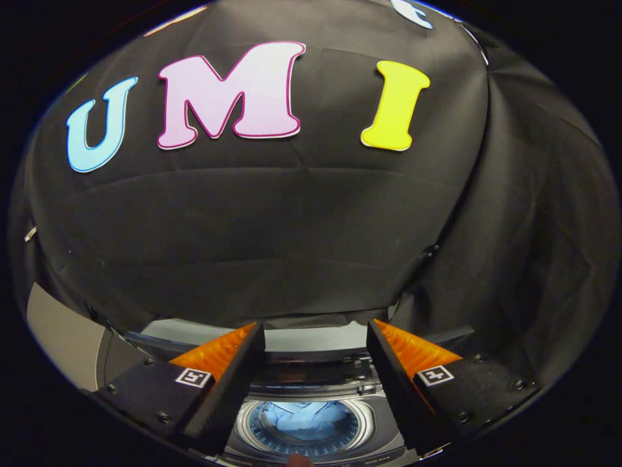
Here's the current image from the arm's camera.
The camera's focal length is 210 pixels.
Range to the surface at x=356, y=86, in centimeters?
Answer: 37.4cm, roughly.
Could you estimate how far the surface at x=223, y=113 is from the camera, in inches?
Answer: Close to 15.0in.
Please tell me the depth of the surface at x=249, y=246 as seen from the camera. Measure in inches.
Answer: Looks like 24.7in.
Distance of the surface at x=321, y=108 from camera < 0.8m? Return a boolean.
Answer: True
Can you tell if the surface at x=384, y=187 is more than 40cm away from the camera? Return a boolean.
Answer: True
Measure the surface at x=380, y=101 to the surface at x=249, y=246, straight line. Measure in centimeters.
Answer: The distance is about 59.1cm.
